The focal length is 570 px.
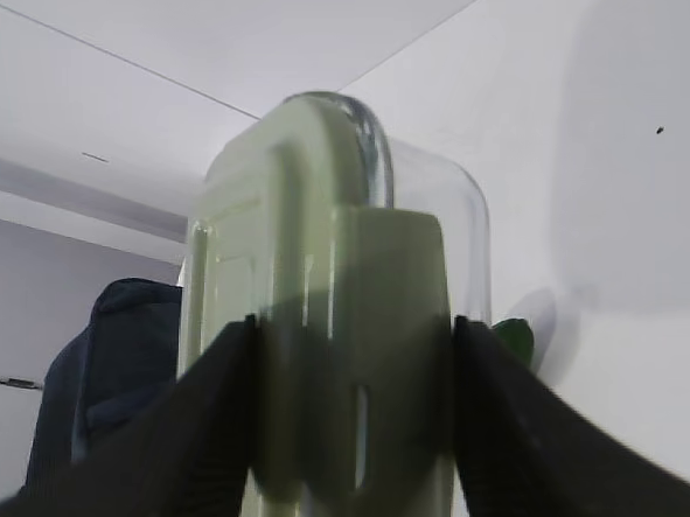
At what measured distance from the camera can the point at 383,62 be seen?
0.588 meters

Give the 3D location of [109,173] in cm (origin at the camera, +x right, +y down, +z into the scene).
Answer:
(-46.1, -16.8, 113.4)

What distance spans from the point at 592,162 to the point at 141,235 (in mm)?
1270

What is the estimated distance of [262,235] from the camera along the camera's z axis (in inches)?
4.78

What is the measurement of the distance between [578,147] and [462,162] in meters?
0.104

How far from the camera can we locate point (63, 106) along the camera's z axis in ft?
2.829

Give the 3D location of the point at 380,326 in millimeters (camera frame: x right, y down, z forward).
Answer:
(6, 12, 103)

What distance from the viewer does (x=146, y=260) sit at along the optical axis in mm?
1470

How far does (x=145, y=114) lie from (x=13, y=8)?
0.228 m

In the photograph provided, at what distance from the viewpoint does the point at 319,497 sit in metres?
0.101

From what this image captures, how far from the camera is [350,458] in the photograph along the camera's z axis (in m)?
0.099

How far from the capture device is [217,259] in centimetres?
15.2

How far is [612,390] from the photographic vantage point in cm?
27.6

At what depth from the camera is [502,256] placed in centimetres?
36.4

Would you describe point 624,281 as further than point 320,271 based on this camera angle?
Yes

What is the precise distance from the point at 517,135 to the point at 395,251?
0.308 m

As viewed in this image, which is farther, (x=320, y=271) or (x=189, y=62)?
(x=189, y=62)

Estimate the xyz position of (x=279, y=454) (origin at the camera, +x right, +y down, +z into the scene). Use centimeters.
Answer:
(-1.2, 3.6, 10.8)

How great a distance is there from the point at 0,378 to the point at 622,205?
4.154 ft

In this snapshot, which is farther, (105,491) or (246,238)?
(246,238)

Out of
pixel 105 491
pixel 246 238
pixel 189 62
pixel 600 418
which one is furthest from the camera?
pixel 189 62

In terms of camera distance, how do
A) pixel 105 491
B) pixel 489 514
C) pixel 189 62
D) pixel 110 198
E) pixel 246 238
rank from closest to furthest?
1. pixel 105 491
2. pixel 489 514
3. pixel 246 238
4. pixel 189 62
5. pixel 110 198

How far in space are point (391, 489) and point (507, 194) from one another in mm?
303
